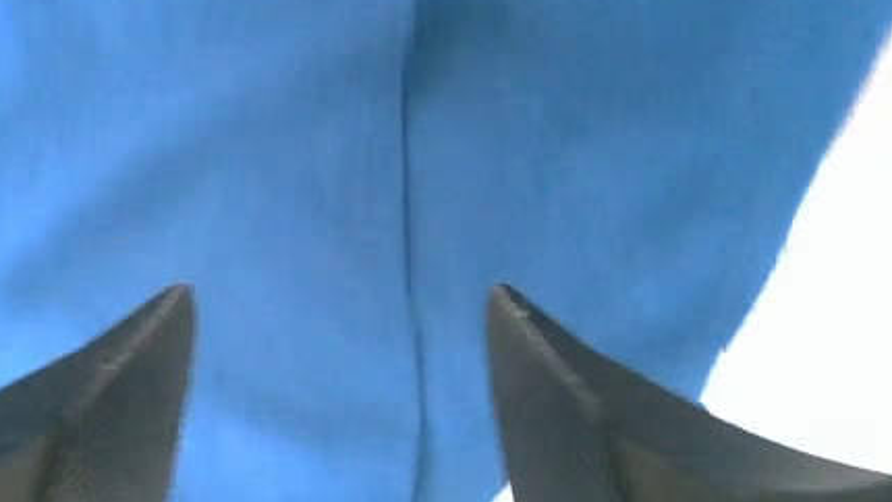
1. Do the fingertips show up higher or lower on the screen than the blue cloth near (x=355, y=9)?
lower
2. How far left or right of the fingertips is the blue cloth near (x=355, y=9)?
0.4 centimetres right
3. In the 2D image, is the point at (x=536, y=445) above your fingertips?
no
